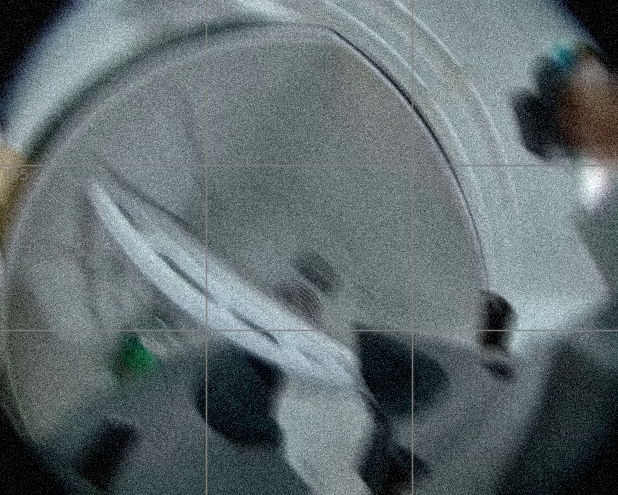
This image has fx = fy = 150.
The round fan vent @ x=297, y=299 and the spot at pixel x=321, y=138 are 21cm apart.
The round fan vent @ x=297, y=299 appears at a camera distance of 23cm.
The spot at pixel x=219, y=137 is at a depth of 7cm.
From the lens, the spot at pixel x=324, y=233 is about 26cm away.
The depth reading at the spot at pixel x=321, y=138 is 12cm.
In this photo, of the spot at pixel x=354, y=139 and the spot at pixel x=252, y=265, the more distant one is the spot at pixel x=252, y=265.
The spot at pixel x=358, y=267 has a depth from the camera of 28cm.
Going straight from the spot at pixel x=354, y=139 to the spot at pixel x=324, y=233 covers 17cm.
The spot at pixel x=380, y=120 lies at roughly 8cm from the camera.
